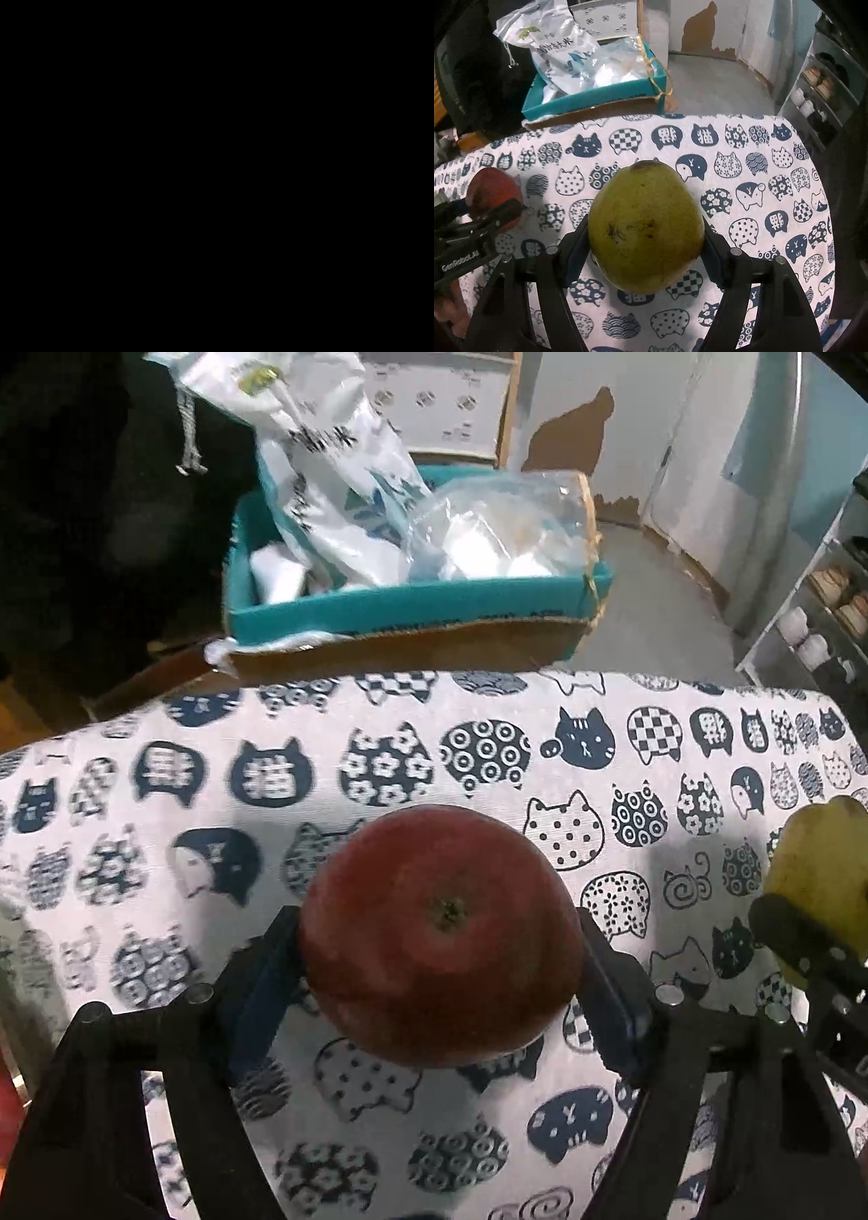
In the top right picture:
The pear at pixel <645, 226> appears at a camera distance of 7.3 centimeters.
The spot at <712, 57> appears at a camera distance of 118.6 centimeters.
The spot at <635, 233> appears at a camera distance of 7.2 centimeters.
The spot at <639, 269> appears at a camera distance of 7.1 centimeters.
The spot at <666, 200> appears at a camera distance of 7.9 centimeters.
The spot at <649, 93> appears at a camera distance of 34.6 centimeters.
